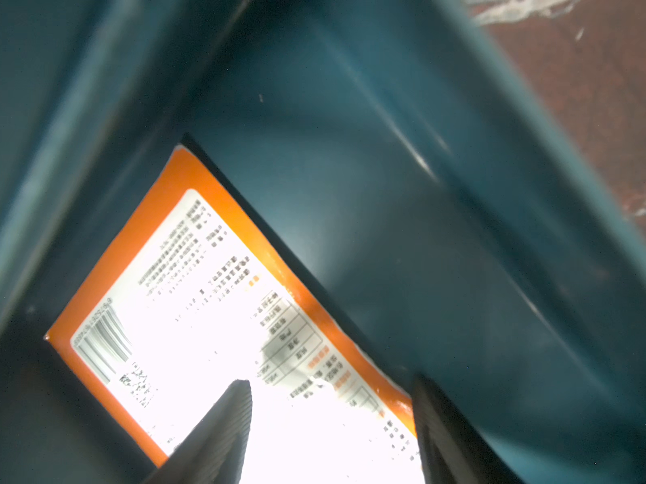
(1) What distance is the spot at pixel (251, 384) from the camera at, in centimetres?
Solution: 10.8
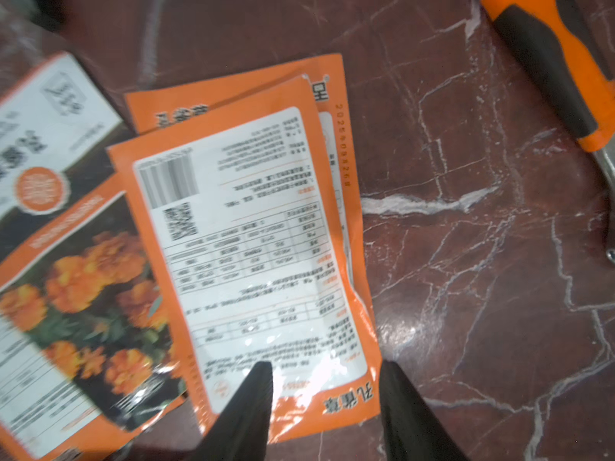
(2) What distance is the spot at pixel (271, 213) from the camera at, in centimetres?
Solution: 14.3
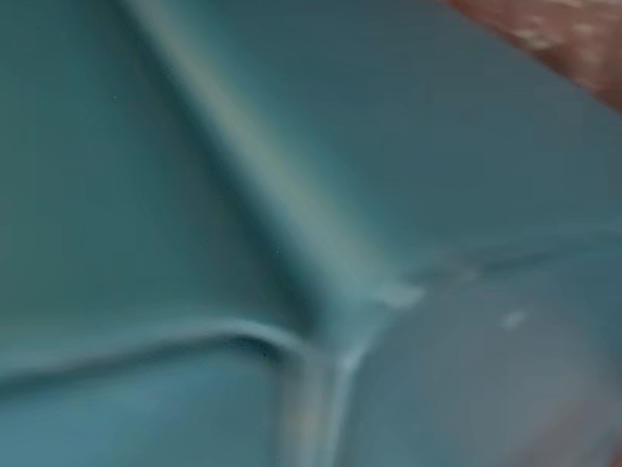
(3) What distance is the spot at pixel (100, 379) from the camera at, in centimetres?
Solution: 5.0
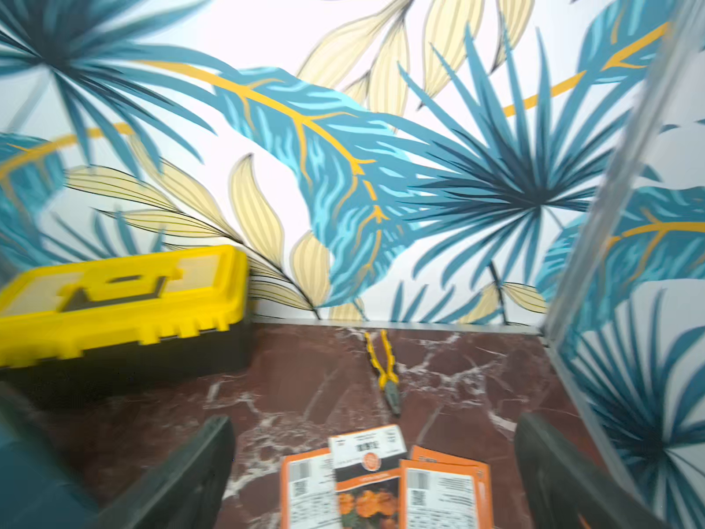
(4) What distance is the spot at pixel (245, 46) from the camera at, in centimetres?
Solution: 45.6
